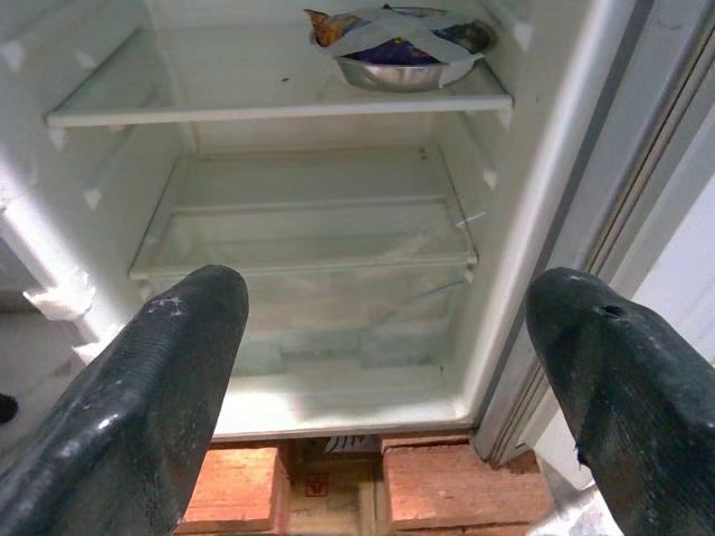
(1) Range to the point at <225, 459>? No need to be exact. Don't use digits.
Solution: Sixty-one centimetres.
(2) How far away does the point at <293, 338> sit from the point where this was shot? No need to be exact. Don't use digits.
Solution: Sixty centimetres.
(3) How distant is the point at <442, 491> from the point at <293, 338>? No need to be exact. Don't use digits.
Solution: Twenty-eight centimetres.
(4) Which is the more distant of the point at <94, 89> and the point at <651, 78>?
Solution: The point at <94, 89>.
(5) What is the distance between the point at <663, 125> and the point at <94, 89>, measured point to point? No need to be exact. Don't use digits.
Solution: Forty-six centimetres.
